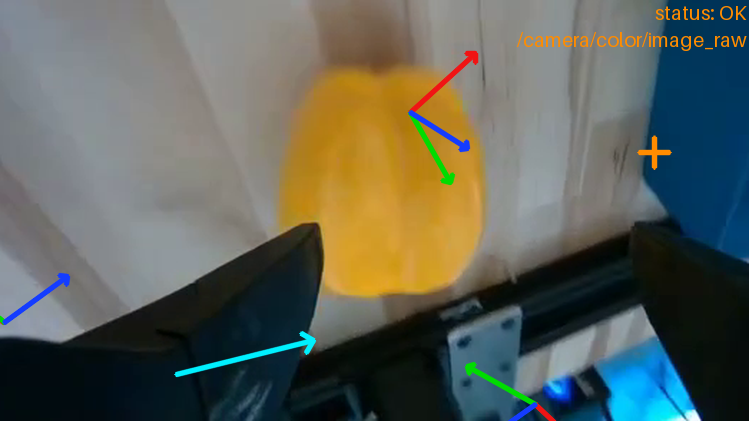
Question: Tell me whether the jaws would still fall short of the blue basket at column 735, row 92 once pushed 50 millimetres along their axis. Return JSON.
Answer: {"value": true}

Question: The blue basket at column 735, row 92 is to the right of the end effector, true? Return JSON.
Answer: {"value": true}

